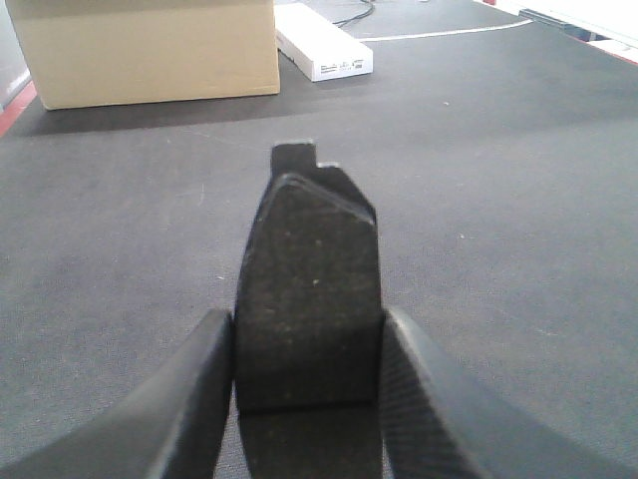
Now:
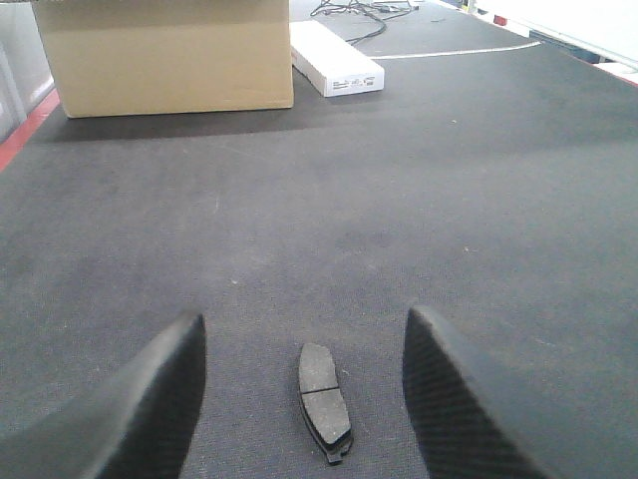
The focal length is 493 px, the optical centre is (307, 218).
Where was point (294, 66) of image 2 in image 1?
[280, 50]
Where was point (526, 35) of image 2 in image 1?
[516, 13]
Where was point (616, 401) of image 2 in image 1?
[622, 392]
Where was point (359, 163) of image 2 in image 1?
[349, 149]
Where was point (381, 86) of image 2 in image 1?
[370, 69]
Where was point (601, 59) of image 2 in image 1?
[592, 35]
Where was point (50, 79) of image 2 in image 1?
[26, 70]
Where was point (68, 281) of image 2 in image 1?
[45, 282]
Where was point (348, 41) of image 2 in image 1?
[335, 23]
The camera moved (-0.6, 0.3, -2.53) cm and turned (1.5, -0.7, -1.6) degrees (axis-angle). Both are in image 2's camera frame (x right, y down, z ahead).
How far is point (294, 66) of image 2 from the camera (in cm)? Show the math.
Match in image 1: (280, 50)
Lens distortion: small
Corrected for the turn = (280, 50) rotated by (-1.5, 0.7, 1.6) degrees = (291, 64)
Shift in x = 291 - 294 = -3 px, too small to triangulate
Depth ≈ 126.4 cm
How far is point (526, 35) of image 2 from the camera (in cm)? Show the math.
Match in image 1: (516, 13)
Lens distortion: small
Corrected for the turn = (516, 13) rotated by (-1.5, 0.7, 1.6) degrees = (526, 33)
Shift in y = 33 - 35 = -2 px, too small to triangulate
Depth ≈ 146.7 cm
